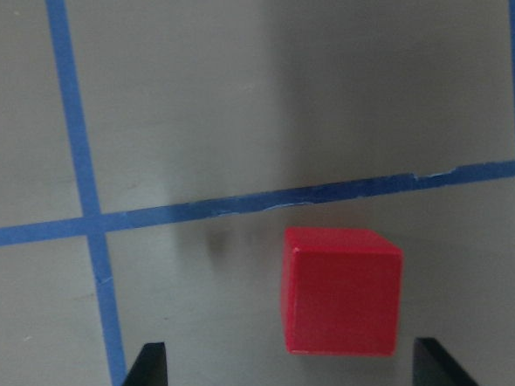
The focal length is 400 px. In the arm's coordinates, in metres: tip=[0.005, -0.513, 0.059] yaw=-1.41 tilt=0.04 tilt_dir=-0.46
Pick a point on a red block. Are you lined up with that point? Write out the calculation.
Red block: at (341, 272)
Where the gripper would land: (283, 332)
Error right in the image ~ 0.025 m
Error up in the image ~ 0.026 m
Image right, in the arm's axes = (cos(yaw), sin(yaw)) = (cos(-1.41), sin(-1.41)) = (0.160, -0.987)
Image up, in the arm's axes = (-sin(yaw), cos(yaw)) = (0.987, 0.160)
Move = error right * image right + error up * image up = 0.025 * (0.160, -0.987) + 0.026 * (0.987, 0.160) = (0.030, -0.021) m
Target = tip + move = (0.005, -0.513) + (0.030, -0.021) = (0.035, -0.534) m
Length of the move = sqrt(0.030**2 + (-0.021)**2) = 0.037 m
Lined up (within 0.02 m)? 0.037 >= 0.02, so no
